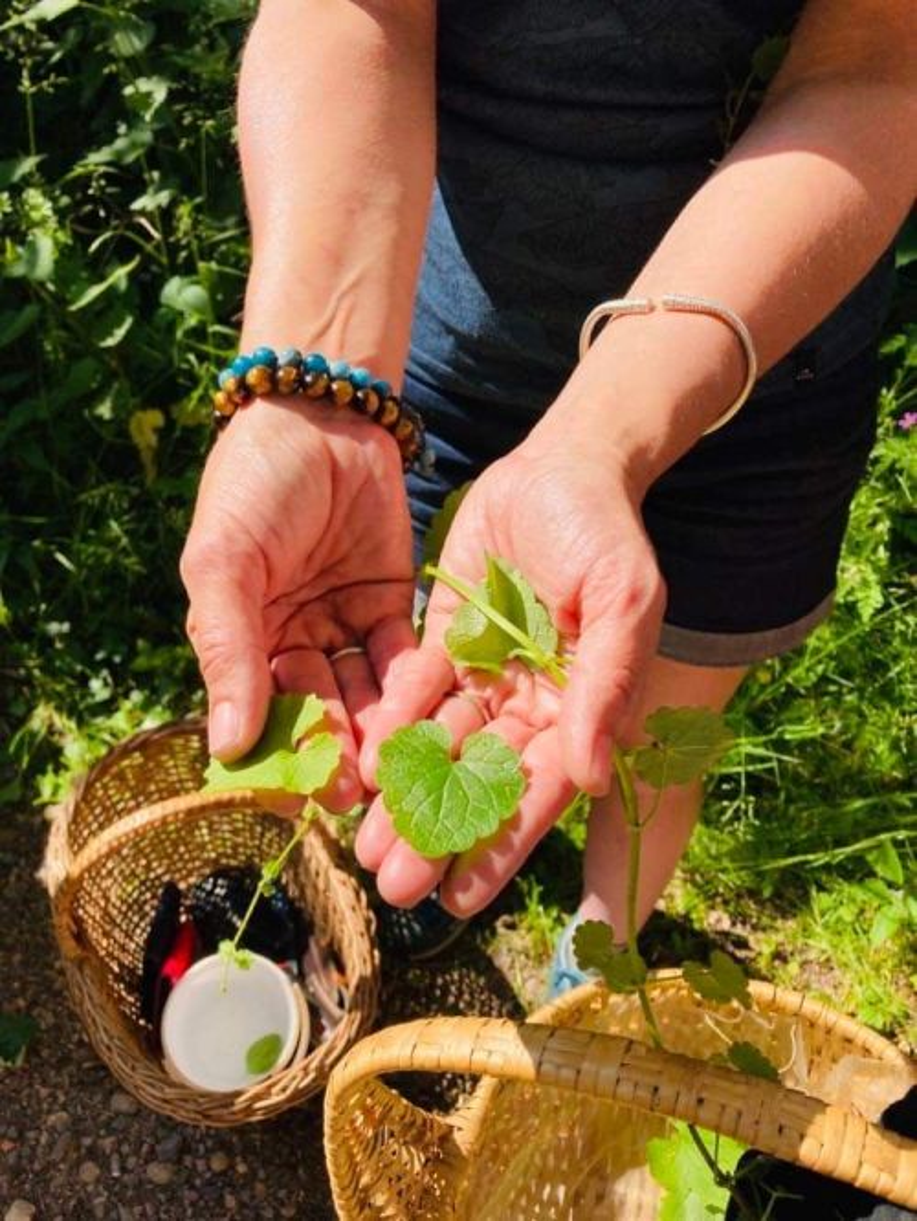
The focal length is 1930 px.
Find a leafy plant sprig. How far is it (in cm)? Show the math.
Position in the image: (281, 772)
Edges: (252, 1069), (303, 695)
Size in pixels = √((303 − 252)² + (1069 − 695)²) = 377 px
Physical size ≈ 14.7 cm
Depth = focal length × physical size ÷ size in pixels = 1930 × 14.7 ÷ 377 = 75.3 cm
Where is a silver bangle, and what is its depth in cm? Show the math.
Position in the image: (684, 308)
Edges: (602, 301), (756, 365)
Size in pixels = √((756 − 602)² + (365 − 301)²) = 167 px
Physical size ≈ 6.6 cm
Depth = focal length × physical size ÷ size in pixels = 1930 × 6.6 ÷ 167 = 76.3 cm
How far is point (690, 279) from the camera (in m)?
0.758
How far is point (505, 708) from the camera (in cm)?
77.4
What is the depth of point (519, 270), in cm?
86.1
